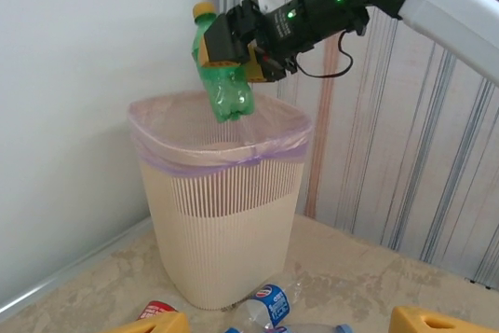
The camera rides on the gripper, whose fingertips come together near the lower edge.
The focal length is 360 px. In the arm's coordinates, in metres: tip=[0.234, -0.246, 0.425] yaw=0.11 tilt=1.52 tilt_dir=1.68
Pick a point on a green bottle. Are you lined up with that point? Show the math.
Green bottle: pixel (225, 84)
Spot straight below the gripper: below the picture
Offset right in the picture ≈ -0.076 m
Offset up in the picture ≈ 0.411 m
Picture right, in the arm's axes = (cos(yaw), sin(yaw)) = (cos(0.11), sin(0.11)) = (0.994, 0.110)
Picture up, in the arm's axes = (-sin(yaw), cos(yaw)) = (-0.110, 0.994)
Move = offset right * picture right + offset up * picture up = -0.076 * (0.994, 0.110) + 0.411 * (-0.110, 0.994) = (-0.121, 0.400) m
Target = tip + move = (0.234, -0.246) + (-0.121, 0.400) = (0.113, 0.154) m
Distance to move = sqrt((-0.121)^2 + 0.400^2) = 0.418 m
Lined up (within 0.02 m)? 0.418 >= 0.02, so no
